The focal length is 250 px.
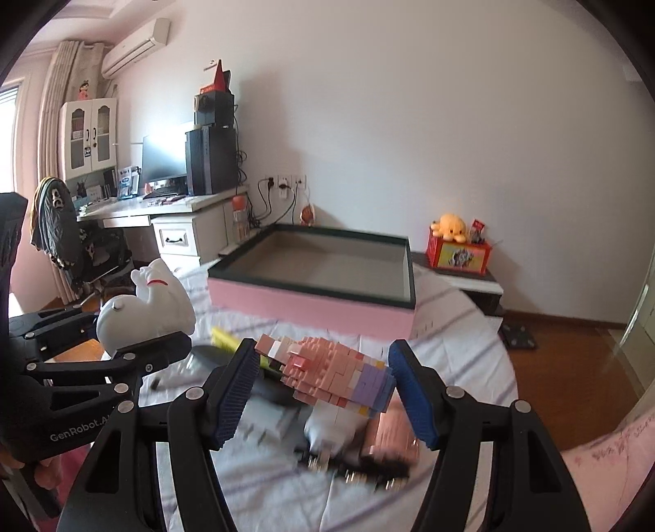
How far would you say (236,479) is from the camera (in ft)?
0.462

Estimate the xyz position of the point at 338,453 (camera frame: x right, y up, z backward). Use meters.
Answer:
(0.012, -0.132, -0.160)

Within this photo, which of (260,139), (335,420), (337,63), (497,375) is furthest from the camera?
(260,139)

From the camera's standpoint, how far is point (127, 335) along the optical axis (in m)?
0.107

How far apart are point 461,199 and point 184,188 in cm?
166.5

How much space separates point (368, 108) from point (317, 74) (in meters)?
0.361

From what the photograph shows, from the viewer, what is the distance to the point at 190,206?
98.4cm

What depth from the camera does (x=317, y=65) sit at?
1.034m

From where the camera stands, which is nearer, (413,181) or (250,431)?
(250,431)

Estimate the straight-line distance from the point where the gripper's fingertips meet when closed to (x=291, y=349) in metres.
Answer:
0.036

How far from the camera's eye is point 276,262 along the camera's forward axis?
473mm

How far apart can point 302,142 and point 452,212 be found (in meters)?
0.938

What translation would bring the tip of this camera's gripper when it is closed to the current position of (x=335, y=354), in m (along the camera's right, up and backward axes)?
(0.003, 0.009, 0.038)

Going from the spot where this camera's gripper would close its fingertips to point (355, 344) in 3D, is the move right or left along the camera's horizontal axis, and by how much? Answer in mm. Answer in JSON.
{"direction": "right", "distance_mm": 38}

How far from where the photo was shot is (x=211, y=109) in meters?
1.004

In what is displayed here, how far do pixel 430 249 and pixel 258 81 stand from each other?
1423 mm

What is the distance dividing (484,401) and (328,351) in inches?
8.63

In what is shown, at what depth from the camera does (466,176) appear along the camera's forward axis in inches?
45.33

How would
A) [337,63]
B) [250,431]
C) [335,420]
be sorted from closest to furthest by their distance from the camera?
[335,420]
[250,431]
[337,63]

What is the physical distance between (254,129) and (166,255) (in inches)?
34.82

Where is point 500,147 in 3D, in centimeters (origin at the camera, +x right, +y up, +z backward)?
(100.2, 74.8, -101.4)

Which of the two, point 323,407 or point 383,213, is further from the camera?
point 383,213

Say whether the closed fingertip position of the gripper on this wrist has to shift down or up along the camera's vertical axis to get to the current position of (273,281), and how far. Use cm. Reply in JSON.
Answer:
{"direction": "up", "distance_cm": 3.5}

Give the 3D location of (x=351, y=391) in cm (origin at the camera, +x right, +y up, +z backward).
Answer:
(1.0, -4.1, -8.6)

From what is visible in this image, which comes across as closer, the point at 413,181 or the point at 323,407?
the point at 323,407

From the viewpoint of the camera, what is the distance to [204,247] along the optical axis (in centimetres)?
113.3

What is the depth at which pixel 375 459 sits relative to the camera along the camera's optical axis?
0.148 m
